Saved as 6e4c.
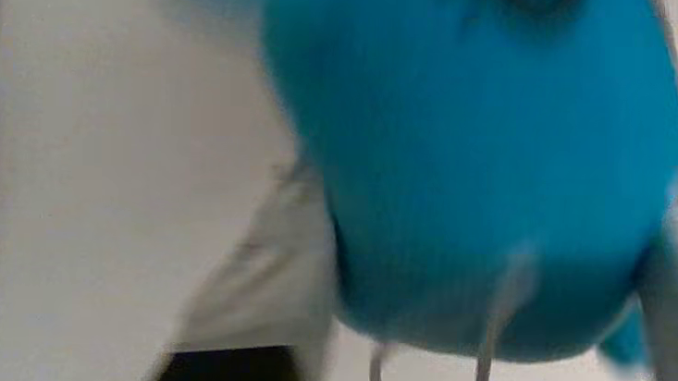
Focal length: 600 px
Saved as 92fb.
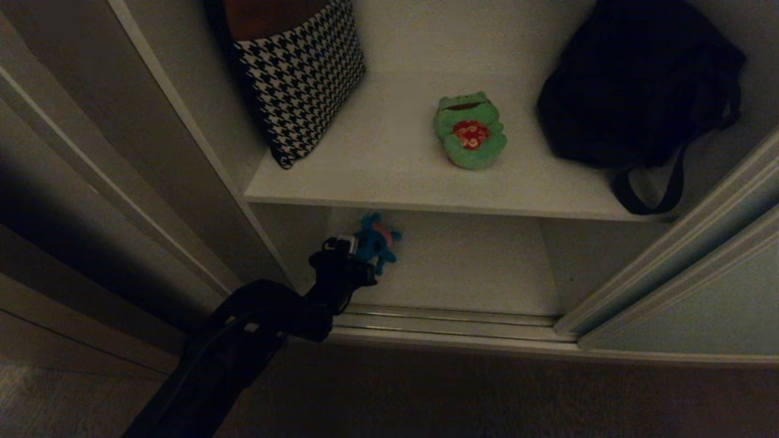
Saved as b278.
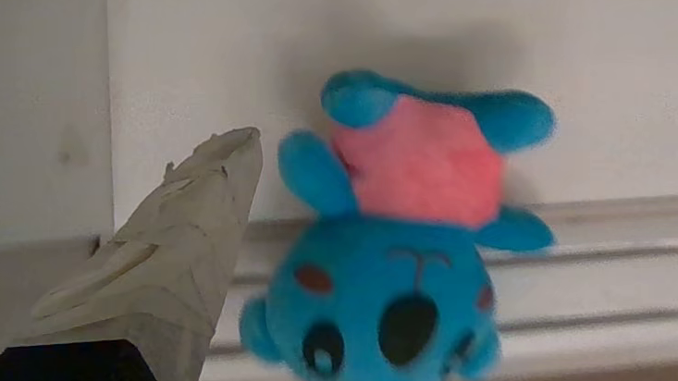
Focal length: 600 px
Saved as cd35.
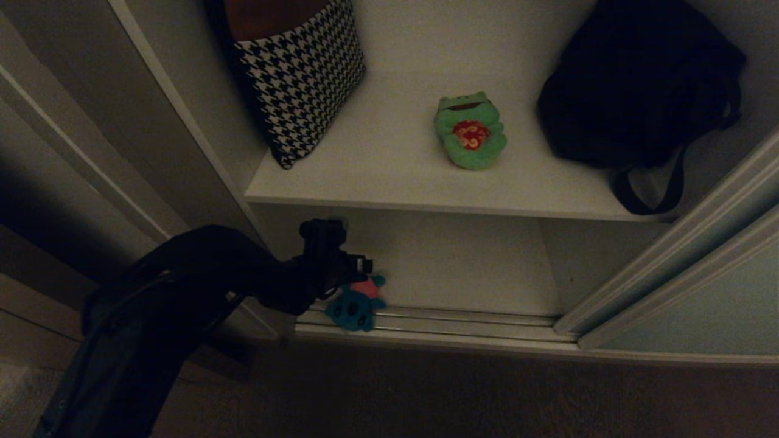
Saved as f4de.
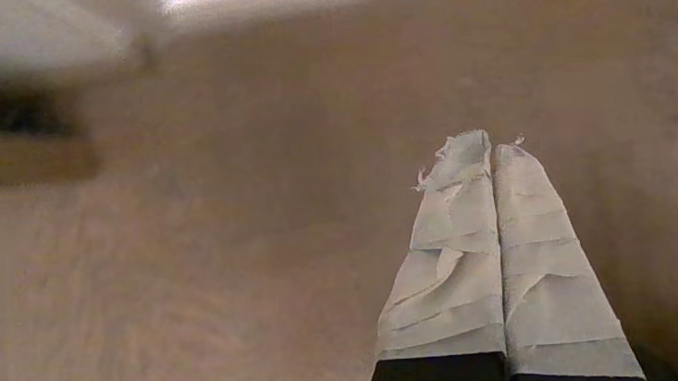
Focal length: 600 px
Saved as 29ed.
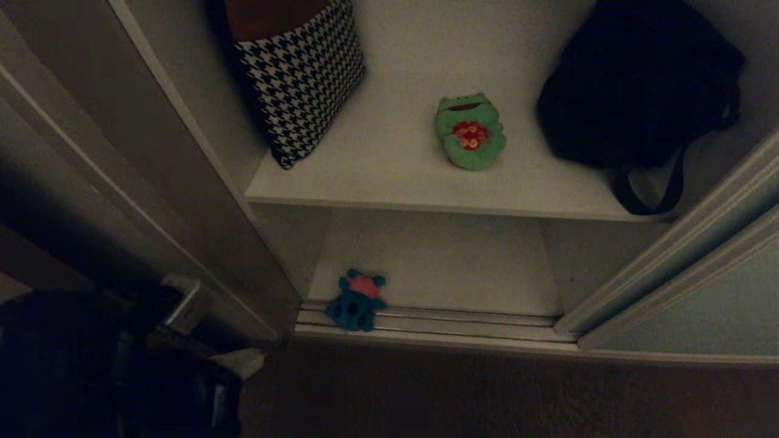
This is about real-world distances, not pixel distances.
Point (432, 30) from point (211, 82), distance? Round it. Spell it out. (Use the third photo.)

twelve centimetres

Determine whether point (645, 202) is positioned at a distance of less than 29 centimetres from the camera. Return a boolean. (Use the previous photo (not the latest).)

false

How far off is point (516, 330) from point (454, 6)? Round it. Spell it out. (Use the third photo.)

nineteen centimetres

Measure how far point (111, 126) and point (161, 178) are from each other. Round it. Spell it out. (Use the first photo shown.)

four centimetres

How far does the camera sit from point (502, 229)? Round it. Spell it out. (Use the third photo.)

thirty centimetres

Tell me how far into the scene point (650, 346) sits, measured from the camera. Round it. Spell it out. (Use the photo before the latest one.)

sixty-seven centimetres

